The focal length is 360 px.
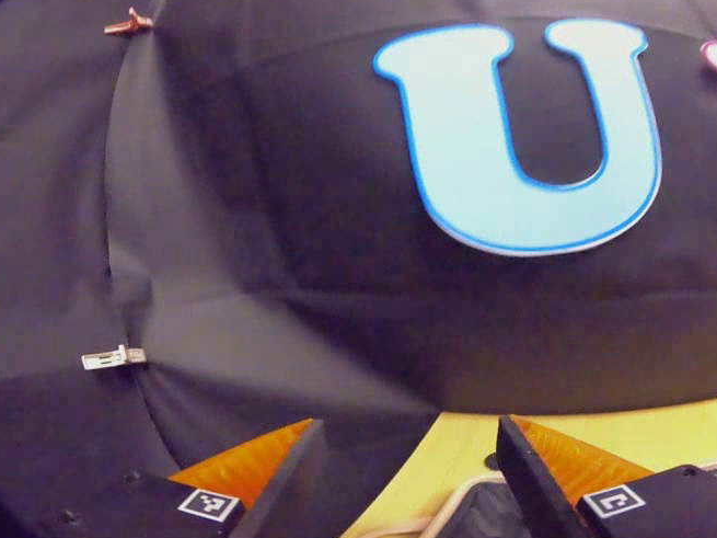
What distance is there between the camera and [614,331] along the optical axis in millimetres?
328

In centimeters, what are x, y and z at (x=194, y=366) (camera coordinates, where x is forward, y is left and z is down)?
(45.7, 24.4, 15.9)

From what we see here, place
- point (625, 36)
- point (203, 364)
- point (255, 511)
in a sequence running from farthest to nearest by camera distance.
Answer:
1. point (203, 364)
2. point (625, 36)
3. point (255, 511)

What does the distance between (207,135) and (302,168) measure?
17.2 cm

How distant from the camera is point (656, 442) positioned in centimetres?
29.0

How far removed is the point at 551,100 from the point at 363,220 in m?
0.264

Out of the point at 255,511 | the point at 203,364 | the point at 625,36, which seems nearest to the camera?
the point at 255,511

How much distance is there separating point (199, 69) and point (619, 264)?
0.643 meters

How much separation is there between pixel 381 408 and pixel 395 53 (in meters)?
0.553

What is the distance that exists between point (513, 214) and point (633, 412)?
0.398 metres

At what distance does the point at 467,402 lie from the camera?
0.468 m

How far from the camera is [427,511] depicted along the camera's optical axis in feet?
1.022

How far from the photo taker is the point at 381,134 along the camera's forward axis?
0.367m

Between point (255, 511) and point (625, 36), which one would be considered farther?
point (625, 36)

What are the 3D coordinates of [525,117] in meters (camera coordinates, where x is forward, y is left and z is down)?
(0.296, -0.165, -0.176)

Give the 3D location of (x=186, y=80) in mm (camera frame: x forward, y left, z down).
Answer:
(427, 283, -325)

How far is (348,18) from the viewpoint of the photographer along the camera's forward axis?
0.330 meters

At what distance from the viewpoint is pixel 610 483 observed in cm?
6.4

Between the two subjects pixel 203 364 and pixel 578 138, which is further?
pixel 203 364

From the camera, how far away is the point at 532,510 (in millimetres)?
74

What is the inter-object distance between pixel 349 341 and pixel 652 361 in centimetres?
41.9

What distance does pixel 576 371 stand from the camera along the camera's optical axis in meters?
0.368

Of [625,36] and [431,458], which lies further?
[431,458]
